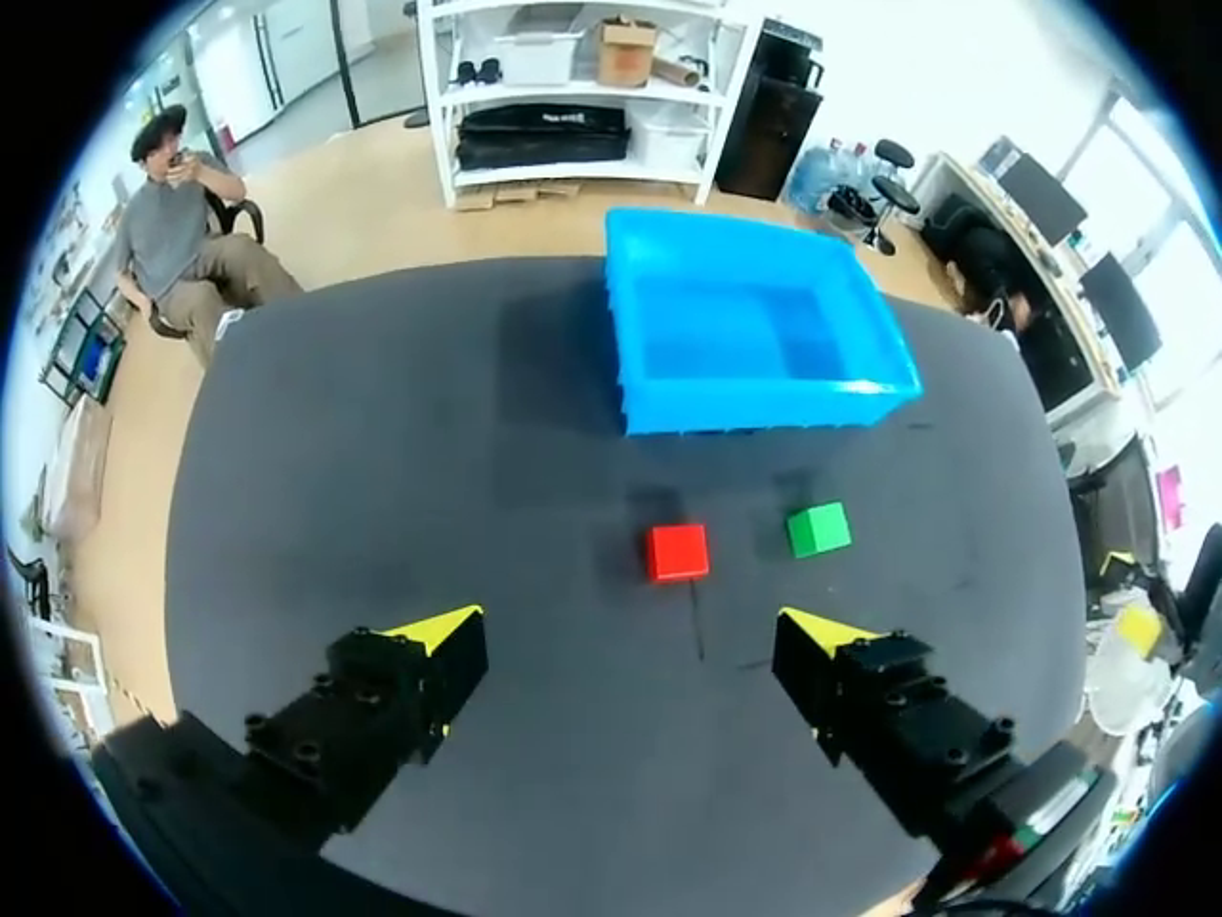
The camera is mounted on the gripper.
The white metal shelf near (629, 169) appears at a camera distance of 1322 millimeters.
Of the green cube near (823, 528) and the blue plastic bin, the blue plastic bin is taller.
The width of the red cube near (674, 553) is 34 millimeters.
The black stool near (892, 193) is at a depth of 1308 millimeters.
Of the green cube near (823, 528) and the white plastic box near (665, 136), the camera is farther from the white plastic box.
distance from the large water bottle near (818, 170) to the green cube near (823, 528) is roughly 2016 millimeters
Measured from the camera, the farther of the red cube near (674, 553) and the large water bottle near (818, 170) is the large water bottle.
